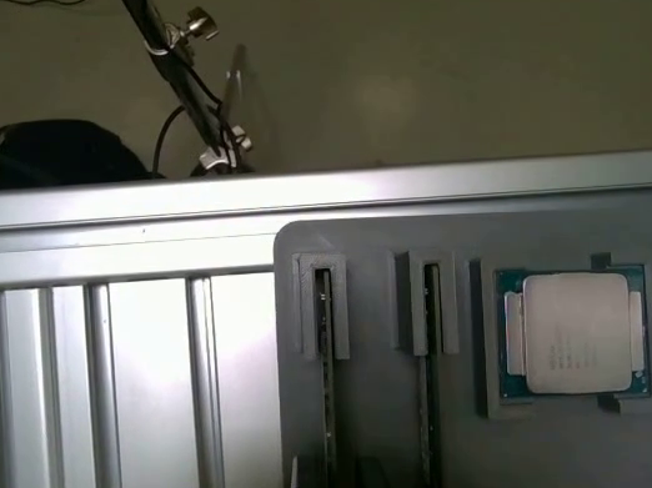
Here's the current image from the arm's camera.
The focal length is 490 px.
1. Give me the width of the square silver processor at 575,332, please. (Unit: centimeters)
5
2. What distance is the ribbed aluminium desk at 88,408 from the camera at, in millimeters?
188
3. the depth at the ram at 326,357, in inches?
6
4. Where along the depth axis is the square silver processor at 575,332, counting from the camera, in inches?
7
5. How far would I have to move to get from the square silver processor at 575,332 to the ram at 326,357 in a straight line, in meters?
0.09
